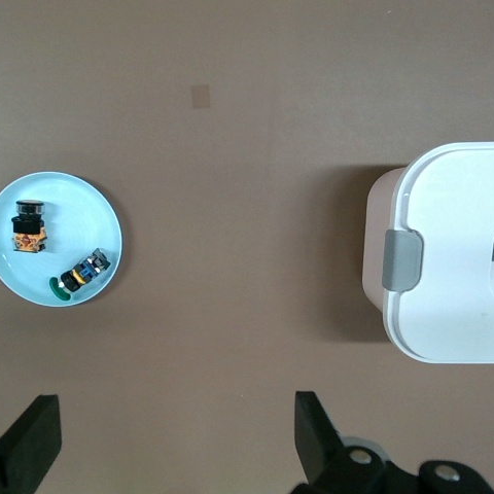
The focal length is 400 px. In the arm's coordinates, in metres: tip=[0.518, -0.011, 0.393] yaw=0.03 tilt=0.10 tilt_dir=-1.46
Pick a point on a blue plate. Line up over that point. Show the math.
Blue plate: pixel (66, 239)
Spot straight below the gripper: (194, 241)
Gap right in the picture ≈ -0.178 m
Gap up in the picture ≈ 0.008 m
Picture right, in the arm's axes = (cos(yaw), sin(yaw)) = (cos(0.03), sin(0.03)) = (1.000, 0.030)
Picture up, in the arm's axes = (-sin(yaw), cos(yaw)) = (-0.030, 1.000)
Move = gap right × picture right + gap up × picture up = -0.178 × (1.000, 0.030) + 0.008 × (-0.030, 1.000) = (-0.178, 0.003) m
New position = tip + move = (0.518, -0.011) + (-0.178, 0.003) = (0.340, -0.008) m
Length of the move = √((-0.178)² + 0.003²) = 0.178 m
Lined up before the move (within 0.02 m)? 0.178 ≥ 0.02, so no
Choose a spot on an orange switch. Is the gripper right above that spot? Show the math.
Orange switch: pixel (29, 228)
Spot straight below the gripper: (194, 241)
Gap right in the picture ≈ -0.216 m
Gap up in the picture ≈ 0.027 m
Picture right, in the arm's axes = (cos(yaw), sin(yaw)) = (cos(0.03), sin(0.03)) = (1.000, 0.030)
Picture up, in the arm's axes = (-sin(yaw), cos(yaw)) = (-0.030, 1.000)
Move = gap right × picture right + gap up × picture up = -0.216 × (1.000, 0.030) + 0.027 × (-0.030, 1.000) = (-0.217, 0.021) m
New position = tip + move = (0.518, -0.011) + (-0.217, 0.021) = (0.301, 0.010) m
Length of the move = √((-0.217)² + 0.021²) = 0.218 m
Lined up (within 0.02 m)? 0.218 ≥ 0.02, so no
